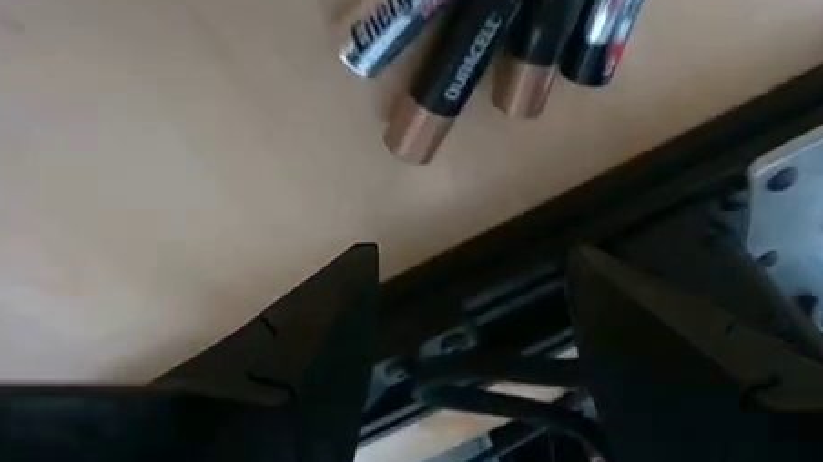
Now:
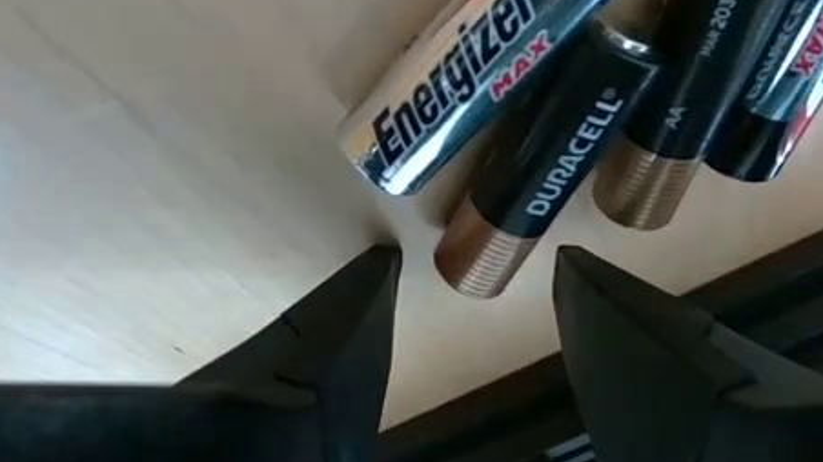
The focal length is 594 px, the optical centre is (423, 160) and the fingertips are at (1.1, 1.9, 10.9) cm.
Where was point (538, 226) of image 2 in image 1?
[453, 107]
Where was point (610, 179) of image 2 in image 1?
[501, 82]
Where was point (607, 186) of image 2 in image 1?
[499, 88]
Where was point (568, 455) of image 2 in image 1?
[480, 309]
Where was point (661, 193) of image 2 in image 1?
[533, 91]
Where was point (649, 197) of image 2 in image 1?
[525, 94]
